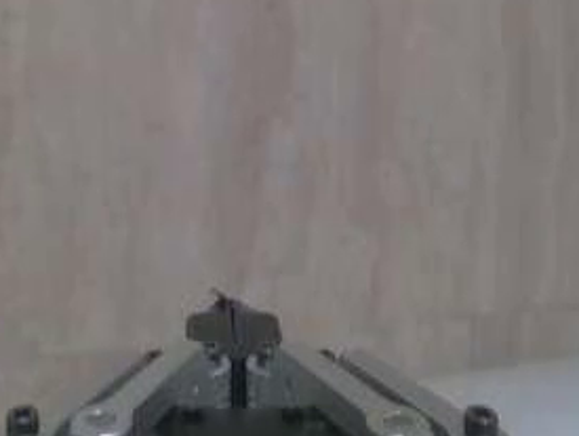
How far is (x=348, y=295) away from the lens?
54.4cm

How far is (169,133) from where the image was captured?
46.4 centimetres

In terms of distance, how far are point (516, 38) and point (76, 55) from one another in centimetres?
36.6

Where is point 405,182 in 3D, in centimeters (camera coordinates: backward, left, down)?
(-55.5, -8.9, -2.3)

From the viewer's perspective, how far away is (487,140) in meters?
0.59

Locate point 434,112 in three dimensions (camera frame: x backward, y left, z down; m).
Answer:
(-0.560, -0.114, -0.065)

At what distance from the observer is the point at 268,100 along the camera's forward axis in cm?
49.5

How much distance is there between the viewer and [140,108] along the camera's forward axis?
453 mm

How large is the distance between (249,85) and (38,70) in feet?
0.48

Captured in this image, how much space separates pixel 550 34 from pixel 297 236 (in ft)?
0.87

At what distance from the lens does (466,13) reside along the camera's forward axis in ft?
1.84

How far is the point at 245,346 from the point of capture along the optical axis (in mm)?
158

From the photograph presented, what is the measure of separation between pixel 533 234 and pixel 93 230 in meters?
0.38

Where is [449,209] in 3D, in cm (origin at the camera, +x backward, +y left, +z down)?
(-57.7, -12.7, -0.7)

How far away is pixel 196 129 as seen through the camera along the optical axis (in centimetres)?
47.3

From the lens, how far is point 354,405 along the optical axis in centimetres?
13.6

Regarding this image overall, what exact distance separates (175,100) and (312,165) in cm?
11.3
